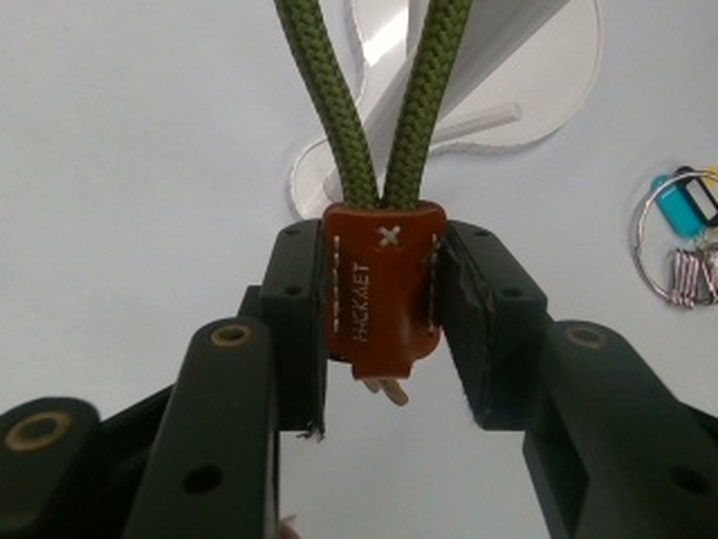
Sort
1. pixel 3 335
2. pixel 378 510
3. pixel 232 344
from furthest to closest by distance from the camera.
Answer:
pixel 378 510 → pixel 3 335 → pixel 232 344

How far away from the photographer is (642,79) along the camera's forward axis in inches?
13.25

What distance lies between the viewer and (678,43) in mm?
346

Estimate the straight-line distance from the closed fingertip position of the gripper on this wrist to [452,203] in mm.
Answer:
198

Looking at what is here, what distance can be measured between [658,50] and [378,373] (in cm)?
35.8

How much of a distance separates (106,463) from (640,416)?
0.069m

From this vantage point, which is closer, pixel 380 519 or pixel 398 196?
pixel 398 196

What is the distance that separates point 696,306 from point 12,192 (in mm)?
421

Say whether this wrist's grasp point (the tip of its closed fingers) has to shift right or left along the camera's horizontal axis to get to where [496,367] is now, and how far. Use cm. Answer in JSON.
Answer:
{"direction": "right", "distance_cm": 2.0}

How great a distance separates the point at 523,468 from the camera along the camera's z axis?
296 mm

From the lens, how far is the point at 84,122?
24.7 centimetres

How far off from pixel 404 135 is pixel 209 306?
0.614 ft

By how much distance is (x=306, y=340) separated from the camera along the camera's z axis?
0.262 ft

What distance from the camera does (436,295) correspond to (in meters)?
0.107

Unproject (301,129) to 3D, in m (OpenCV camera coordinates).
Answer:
(-0.033, -0.079, 0.276)

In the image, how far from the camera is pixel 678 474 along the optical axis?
54 millimetres

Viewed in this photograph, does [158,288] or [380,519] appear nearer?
[158,288]

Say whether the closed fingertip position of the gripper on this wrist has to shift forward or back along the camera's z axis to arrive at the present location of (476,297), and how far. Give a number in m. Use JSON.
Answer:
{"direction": "back", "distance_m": 0.022}

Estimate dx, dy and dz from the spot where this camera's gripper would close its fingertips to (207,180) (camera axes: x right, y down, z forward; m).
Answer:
(-0.085, -0.043, 0.153)

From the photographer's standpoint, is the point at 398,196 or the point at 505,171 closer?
the point at 398,196

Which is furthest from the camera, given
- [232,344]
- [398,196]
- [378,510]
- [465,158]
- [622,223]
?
[622,223]

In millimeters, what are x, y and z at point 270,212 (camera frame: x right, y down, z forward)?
(-49, -32, 268)

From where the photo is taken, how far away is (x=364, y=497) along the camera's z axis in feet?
0.889

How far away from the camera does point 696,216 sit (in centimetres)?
33.1

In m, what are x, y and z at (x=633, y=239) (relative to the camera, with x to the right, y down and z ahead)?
(0.184, -0.020, 0.326)

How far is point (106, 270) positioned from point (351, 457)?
164 mm

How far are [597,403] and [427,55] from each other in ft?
0.222
